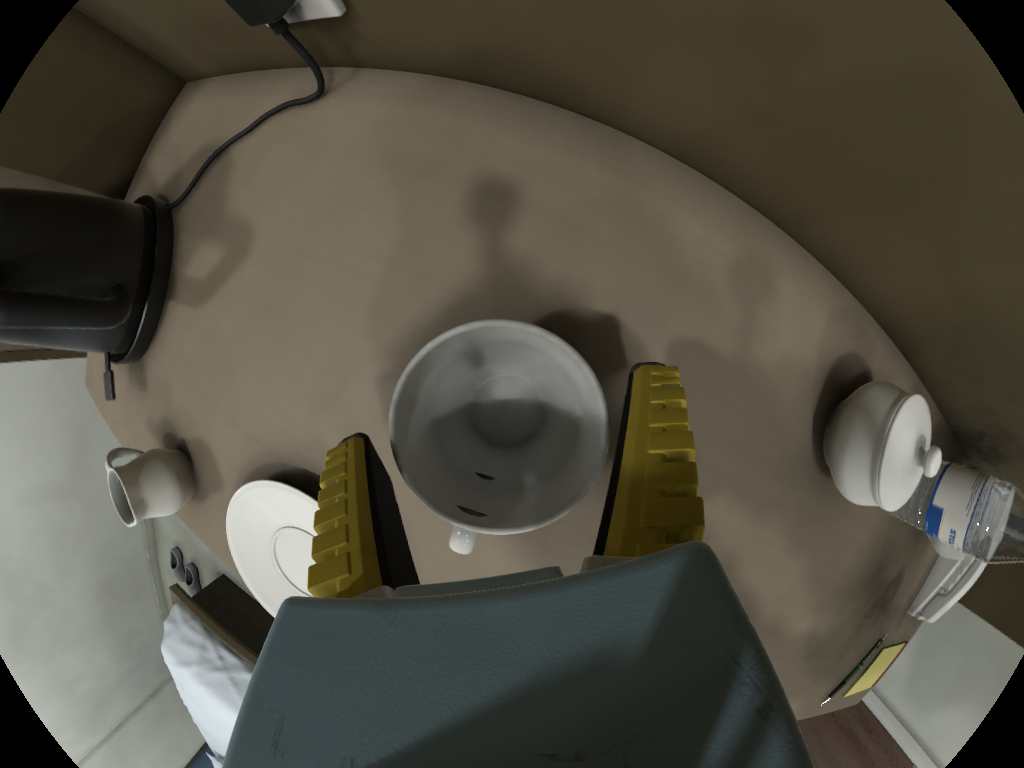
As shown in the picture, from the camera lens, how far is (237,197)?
19.3 centimetres

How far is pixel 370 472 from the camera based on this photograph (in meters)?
0.11

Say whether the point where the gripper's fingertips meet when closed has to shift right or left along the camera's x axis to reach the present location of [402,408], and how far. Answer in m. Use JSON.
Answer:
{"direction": "left", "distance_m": 0.041}

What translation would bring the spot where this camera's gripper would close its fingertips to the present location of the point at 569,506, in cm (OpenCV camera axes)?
(2.8, 3.0, -0.6)

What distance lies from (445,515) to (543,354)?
0.09 meters

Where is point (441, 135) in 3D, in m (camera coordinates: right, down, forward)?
(-0.045, -0.160, 0.182)

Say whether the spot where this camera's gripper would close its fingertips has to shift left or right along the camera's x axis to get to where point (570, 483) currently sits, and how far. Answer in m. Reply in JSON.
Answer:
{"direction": "right", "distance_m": 0.030}

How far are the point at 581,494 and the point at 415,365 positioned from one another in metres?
0.08

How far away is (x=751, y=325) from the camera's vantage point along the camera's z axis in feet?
0.60

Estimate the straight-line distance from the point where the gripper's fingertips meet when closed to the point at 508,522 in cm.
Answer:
4.0

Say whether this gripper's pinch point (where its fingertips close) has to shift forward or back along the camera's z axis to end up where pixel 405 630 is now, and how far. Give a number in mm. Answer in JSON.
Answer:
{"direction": "back", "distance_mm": 98}

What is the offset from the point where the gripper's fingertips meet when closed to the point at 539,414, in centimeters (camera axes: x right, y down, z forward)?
(1.9, -0.2, 4.7)

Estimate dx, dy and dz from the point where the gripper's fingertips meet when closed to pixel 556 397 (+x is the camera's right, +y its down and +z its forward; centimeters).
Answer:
(2.7, -1.2, 3.7)

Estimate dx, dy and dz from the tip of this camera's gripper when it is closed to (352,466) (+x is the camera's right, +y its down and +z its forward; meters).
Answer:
(-0.051, 0.010, -0.028)

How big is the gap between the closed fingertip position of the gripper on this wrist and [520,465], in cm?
4.8

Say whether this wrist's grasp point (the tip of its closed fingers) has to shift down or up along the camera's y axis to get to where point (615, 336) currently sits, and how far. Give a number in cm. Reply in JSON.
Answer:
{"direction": "up", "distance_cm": 4.5}

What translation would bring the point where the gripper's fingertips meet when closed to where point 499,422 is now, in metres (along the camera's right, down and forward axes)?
(-0.002, 0.002, 0.049)

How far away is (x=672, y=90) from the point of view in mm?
121

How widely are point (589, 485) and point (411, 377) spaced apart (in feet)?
0.27

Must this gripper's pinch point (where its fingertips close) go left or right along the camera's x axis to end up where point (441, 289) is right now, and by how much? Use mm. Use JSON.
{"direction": "left", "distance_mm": 35}
